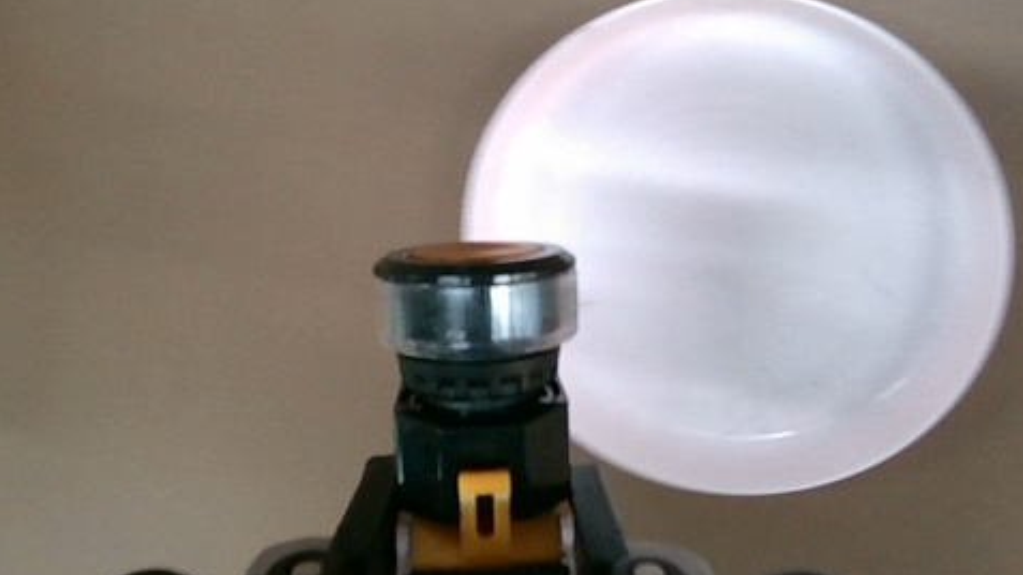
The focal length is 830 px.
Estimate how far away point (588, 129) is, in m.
0.304
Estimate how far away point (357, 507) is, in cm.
13.8
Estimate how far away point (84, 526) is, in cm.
45.2
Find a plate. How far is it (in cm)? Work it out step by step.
Location: (773, 194)
Opposite edges: (628, 6), (876, 465)
Apparent size = sqrt((876 - 628)^2 + (465 - 6)^2) = 522 px
Real size ≈ 18.5 cm
Distance = focal length * real size / apparent size = 830 * 18.5 / 522 = 29.4 cm
